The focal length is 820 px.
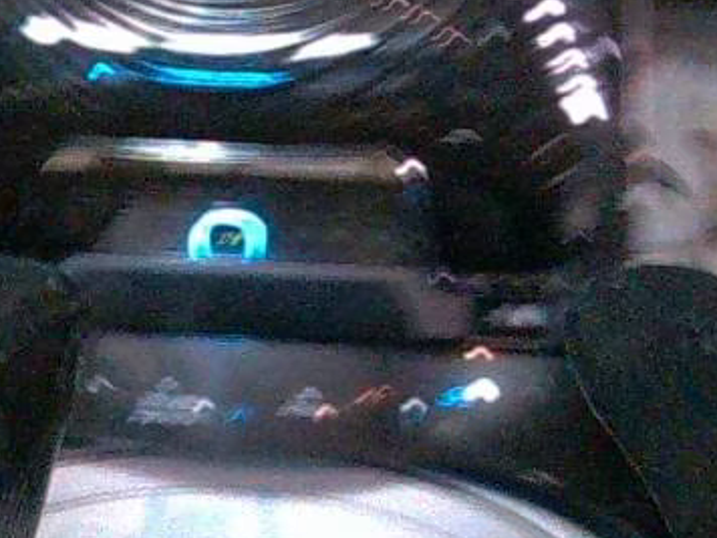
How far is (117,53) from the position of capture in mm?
467

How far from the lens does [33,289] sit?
0.286ft

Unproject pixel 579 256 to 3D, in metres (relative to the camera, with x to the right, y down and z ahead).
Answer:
(0.127, -0.007, 0.490)

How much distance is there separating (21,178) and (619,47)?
361 millimetres

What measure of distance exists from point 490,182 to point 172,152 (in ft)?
0.631

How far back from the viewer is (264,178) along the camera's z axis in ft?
1.631

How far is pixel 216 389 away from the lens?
16.11 inches

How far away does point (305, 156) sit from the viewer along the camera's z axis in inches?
19.66

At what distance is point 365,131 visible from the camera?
1.593ft

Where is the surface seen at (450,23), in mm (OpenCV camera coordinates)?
(52, -142, 474)

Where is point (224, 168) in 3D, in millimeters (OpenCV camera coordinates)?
(-82, -61, 491)

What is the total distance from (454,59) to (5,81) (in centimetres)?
26.4

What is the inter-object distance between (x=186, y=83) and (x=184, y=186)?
62mm

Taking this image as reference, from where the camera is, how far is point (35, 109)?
1.528 feet

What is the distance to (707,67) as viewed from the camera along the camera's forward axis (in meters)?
0.987

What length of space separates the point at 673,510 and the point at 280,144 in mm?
425

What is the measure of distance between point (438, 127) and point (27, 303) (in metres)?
0.418

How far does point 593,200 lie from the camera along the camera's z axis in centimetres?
48.9
